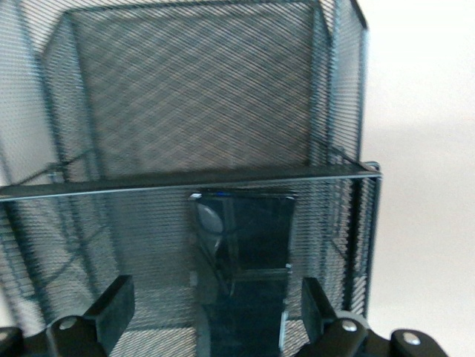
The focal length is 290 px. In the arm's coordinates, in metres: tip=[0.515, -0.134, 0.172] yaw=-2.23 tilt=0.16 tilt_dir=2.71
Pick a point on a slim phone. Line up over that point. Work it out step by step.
Slim phone: at (244, 253)
Going straight down, the gripper lands at: (221, 249)
Offset right in the picture ~ 0.017 m
Offset up in the picture ~ -0.004 m
Picture right, in the arm's axes = (cos(yaw), sin(yaw)) = (cos(-2.23), sin(-2.23)) = (-0.612, -0.790)
Picture up, in the arm's axes = (-sin(yaw), cos(yaw)) = (0.790, -0.612)
Move = offset right * picture right + offset up * picture up = 0.017 * (-0.612, -0.790) + (-0.004) * (0.790, -0.612) = (-0.014, -0.011) m
Target = tip + move = (0.515, -0.134) + (-0.014, -0.011) = (0.501, -0.145) m
Distance to move = sqrt((-0.014)**2 + (-0.011)**2) = 0.018 m
Already lined up (within 0.02 m)? 0.018 < 0.02, so yes
